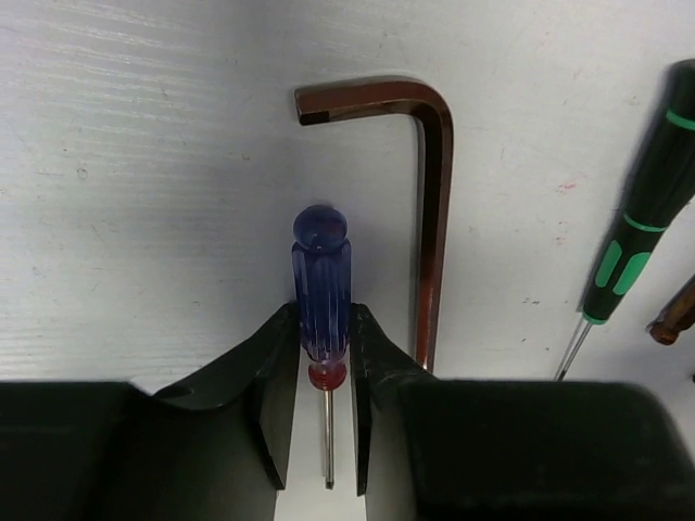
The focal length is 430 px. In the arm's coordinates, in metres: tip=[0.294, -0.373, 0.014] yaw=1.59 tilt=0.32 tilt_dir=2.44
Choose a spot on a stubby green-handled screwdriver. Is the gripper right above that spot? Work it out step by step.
Stubby green-handled screwdriver: pixel (665, 170)
Going straight down, the gripper lands at: (324, 312)
Offset right in the image ≈ 0.101 m
Offset up in the image ≈ 0.049 m
Image right, in the arm's axes = (cos(yaw), sin(yaw)) = (cos(1.59), sin(1.59)) = (-0.019, 1.000)
Image up, in the arm's axes = (-sin(yaw), cos(yaw)) = (-1.000, -0.019)
Move = offset right · image right + offset up · image up = 0.101 · (-0.019, 1.000) + 0.049 · (-1.000, -0.019) = (-0.051, 0.100) m
Goal = tip + move = (0.294, -0.373) + (-0.051, 0.100) = (0.243, -0.273) m
Length of the move = √((-0.051)² + 0.100²) = 0.112 m
Lined up (within 0.02 m)? 0.112 ≥ 0.02, so no
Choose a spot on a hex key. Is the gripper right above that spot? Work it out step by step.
Hex key: pixel (363, 98)
Going straight down, the gripper lands at: (324, 312)
Offset right in the image ≈ 0.011 m
Offset up in the image ≈ 0.073 m
Image right, in the arm's axes = (cos(yaw), sin(yaw)) = (cos(1.59), sin(1.59)) = (-0.019, 1.000)
Image up, in the arm's axes = (-sin(yaw), cos(yaw)) = (-1.000, -0.019)
Move = offset right · image right + offset up · image up = 0.011 · (-0.019, 1.000) + 0.073 · (-1.000, -0.019) = (-0.073, 0.010) m
Goal = tip + move = (0.294, -0.373) + (-0.073, 0.010) = (0.221, -0.363) m
Length of the move = √((-0.073)² + 0.010²) = 0.074 m
Lined up (within 0.02 m)? 0.074 ≥ 0.02, so no
